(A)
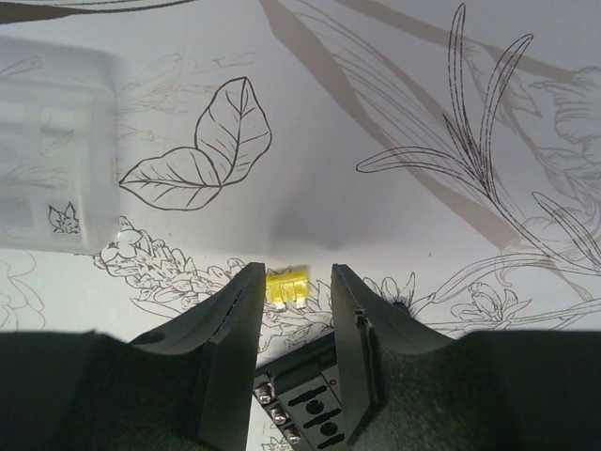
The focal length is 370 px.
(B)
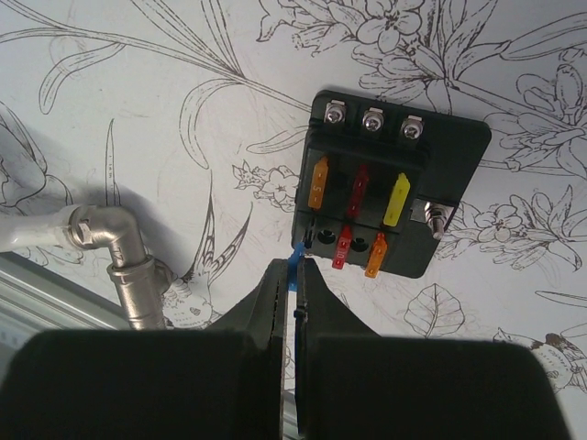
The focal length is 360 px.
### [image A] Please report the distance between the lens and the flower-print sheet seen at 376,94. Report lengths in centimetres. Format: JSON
{"answer_cm": 14.6}

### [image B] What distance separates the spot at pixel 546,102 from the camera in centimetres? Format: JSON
{"answer_cm": 13.0}

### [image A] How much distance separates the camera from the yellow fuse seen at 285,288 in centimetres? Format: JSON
{"answer_cm": 16.6}

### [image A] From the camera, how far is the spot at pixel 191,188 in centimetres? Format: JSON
{"answer_cm": 15.1}

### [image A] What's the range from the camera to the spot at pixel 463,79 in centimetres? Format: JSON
{"answer_cm": 14.7}

